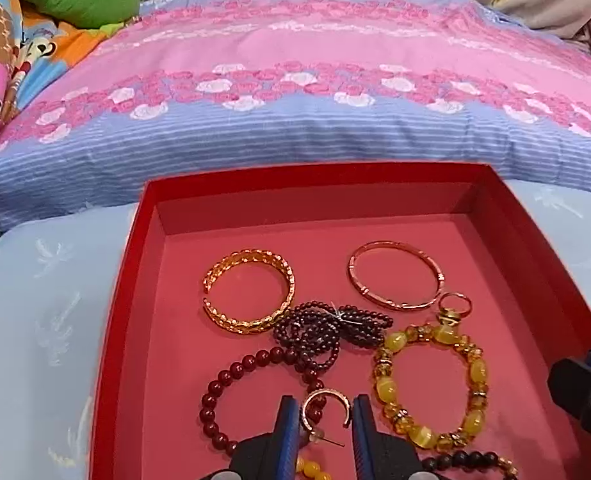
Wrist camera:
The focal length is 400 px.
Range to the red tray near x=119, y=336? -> 17.1 cm
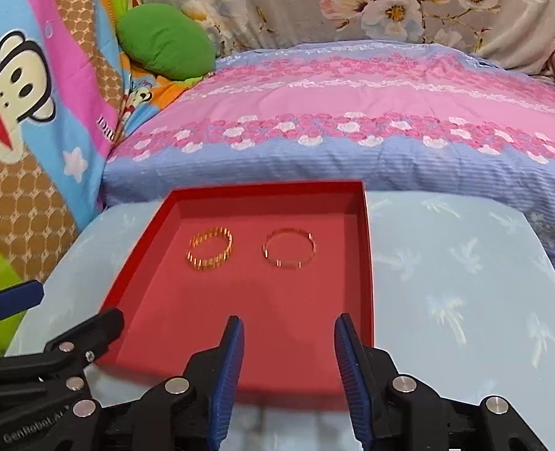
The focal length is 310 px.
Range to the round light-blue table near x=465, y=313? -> 24.6 cm
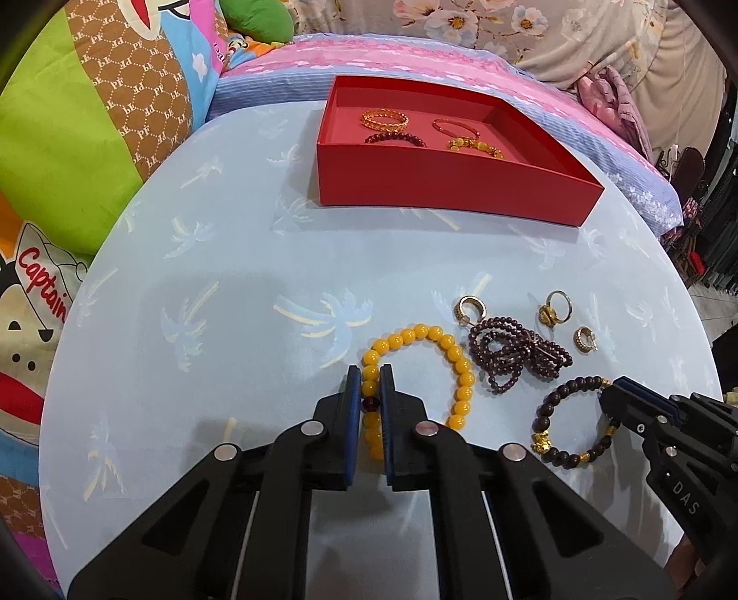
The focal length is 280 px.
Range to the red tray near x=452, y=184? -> 17.9 cm
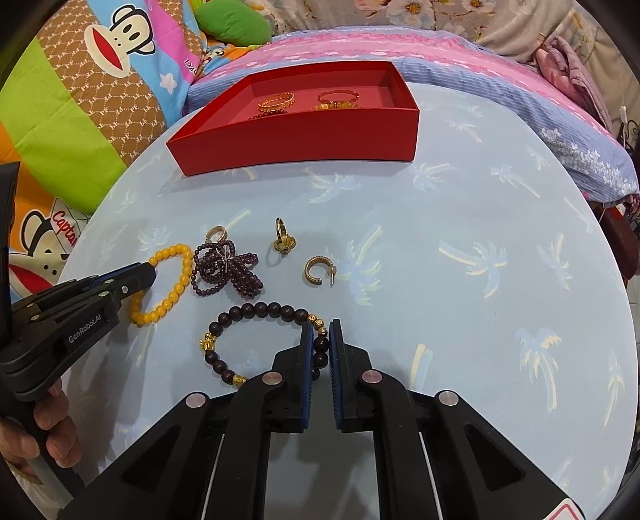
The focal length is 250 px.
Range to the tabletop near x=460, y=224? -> 15.3 cm
